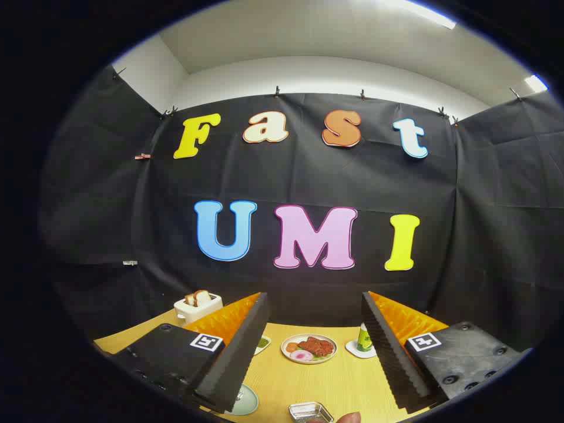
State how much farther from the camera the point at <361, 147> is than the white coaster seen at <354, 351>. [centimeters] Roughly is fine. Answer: About 29 centimeters.
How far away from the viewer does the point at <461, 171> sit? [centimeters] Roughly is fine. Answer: About 63 centimeters.
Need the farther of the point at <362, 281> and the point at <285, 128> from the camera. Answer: The point at <285, 128>.
